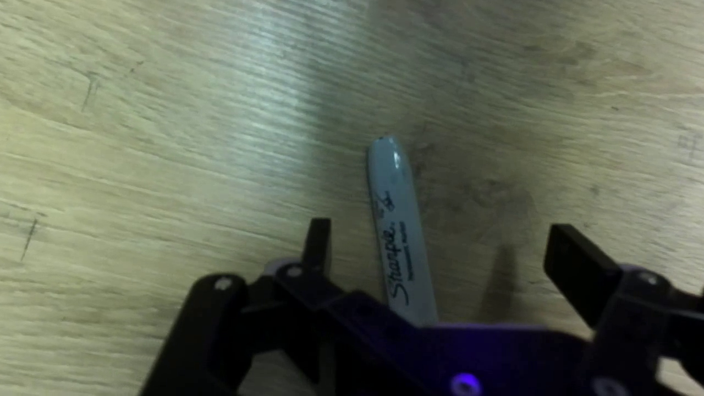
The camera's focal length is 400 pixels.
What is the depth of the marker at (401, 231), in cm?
17.9
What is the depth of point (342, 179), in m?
0.188
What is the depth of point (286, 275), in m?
0.117
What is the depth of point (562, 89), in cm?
20.3
